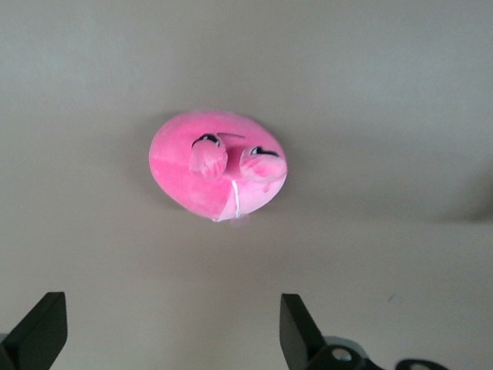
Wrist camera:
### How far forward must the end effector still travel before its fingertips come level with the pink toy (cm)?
23.4

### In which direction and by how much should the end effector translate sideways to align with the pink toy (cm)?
right: 3.2

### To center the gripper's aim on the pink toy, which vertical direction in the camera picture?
up

